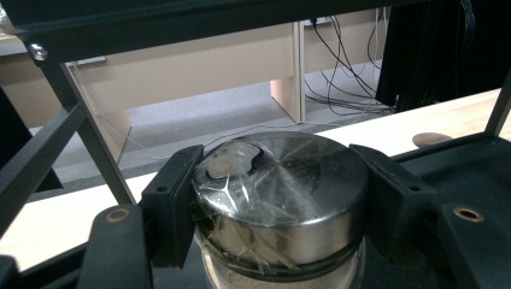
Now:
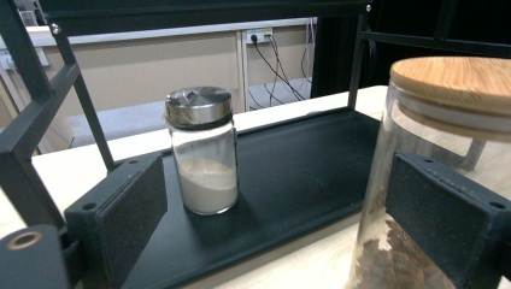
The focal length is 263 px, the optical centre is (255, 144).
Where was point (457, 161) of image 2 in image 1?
out of view
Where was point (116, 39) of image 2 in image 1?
hidden
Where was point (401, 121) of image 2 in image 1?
out of view
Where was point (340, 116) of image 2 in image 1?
[478, 148]
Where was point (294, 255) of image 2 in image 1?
out of view
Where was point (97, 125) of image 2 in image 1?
[120, 187]
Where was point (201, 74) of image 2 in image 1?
[254, 62]
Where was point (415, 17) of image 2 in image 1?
out of view
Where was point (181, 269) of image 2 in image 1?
out of view
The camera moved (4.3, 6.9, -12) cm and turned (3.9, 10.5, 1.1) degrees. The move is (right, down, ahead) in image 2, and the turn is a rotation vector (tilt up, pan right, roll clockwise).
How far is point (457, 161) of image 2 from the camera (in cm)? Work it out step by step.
Match in image 1: out of view, so can't triangulate
Estimated depth ≈ 9.6 cm
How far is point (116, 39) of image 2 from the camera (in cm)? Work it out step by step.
Match in image 1: hidden, so can't triangulate
Estimated depth ≈ 129.2 cm
